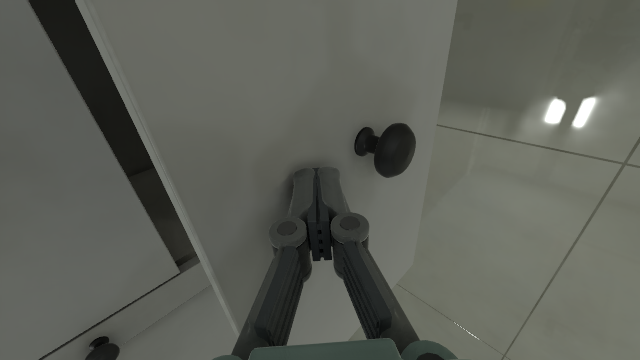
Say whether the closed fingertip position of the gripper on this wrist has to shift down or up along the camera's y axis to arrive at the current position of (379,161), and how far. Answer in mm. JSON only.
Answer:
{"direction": "up", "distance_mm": 21}

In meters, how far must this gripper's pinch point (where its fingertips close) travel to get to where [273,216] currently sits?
0.026

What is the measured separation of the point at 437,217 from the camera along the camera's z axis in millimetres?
675

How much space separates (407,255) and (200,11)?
1.064ft

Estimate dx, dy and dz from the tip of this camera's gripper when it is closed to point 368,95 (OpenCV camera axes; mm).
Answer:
(31, -63, 26)

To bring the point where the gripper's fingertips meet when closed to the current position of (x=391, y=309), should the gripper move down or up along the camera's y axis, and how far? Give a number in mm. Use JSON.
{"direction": "down", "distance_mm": 26}

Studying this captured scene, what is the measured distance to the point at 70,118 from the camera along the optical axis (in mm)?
245

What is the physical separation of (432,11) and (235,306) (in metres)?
0.227

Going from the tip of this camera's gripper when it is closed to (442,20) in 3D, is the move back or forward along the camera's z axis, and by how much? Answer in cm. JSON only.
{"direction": "forward", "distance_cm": 5.8}

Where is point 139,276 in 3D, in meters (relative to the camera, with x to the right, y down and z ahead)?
(-0.237, 0.127, 0.342)

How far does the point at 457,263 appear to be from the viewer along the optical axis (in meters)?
0.691

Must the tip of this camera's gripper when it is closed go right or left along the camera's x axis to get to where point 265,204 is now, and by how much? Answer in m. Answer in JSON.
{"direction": "left", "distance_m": 0.027}

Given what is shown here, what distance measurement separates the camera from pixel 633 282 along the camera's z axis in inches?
17.40

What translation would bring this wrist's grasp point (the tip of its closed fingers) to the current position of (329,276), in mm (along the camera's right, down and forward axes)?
(8, 66, 69)

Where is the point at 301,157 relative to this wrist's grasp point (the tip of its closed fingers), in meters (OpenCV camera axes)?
(-0.009, -0.023, 0.003)

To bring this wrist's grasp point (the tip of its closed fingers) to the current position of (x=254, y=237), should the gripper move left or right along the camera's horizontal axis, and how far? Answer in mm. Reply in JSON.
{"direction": "left", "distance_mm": 33}

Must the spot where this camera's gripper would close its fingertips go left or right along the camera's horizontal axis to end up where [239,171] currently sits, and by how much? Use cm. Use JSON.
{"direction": "left", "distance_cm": 3.5}

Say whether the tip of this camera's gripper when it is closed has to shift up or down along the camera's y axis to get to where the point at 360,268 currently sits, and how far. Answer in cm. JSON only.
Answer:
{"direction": "down", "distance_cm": 1.8}

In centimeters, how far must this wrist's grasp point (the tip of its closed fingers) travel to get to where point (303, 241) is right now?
4.0

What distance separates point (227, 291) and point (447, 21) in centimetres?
24.0
